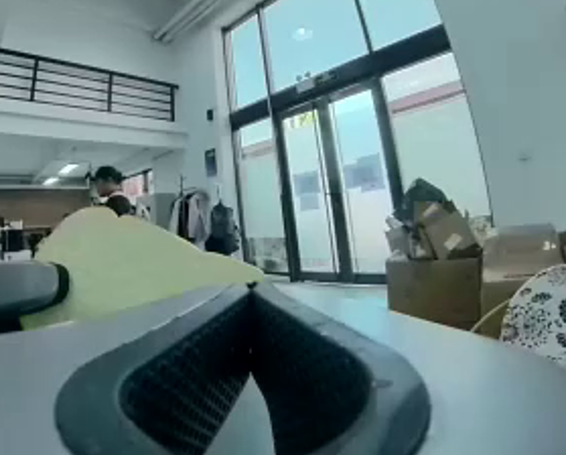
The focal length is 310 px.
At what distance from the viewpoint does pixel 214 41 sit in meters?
4.49

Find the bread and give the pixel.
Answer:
(136, 258)

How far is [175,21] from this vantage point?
4355 mm

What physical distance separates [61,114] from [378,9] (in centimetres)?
460.3

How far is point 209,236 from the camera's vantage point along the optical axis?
13.958 feet

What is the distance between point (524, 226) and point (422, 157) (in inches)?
51.88

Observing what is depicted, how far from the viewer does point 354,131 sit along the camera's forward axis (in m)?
3.57

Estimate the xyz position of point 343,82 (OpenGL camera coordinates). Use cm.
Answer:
(79.4, 175.0, -347.7)

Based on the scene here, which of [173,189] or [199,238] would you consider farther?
[173,189]

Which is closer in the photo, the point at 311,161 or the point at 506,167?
the point at 506,167

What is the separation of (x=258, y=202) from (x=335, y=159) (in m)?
1.42

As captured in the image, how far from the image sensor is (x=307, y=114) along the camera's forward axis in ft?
12.86

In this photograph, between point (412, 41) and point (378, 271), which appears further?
point (378, 271)

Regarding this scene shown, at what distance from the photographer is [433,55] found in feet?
9.21

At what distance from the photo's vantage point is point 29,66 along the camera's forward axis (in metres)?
3.15

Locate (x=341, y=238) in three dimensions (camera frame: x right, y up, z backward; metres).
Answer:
(0.715, -0.146, -3.829)

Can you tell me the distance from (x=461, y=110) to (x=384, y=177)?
110.1cm

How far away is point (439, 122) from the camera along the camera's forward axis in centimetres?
296.5
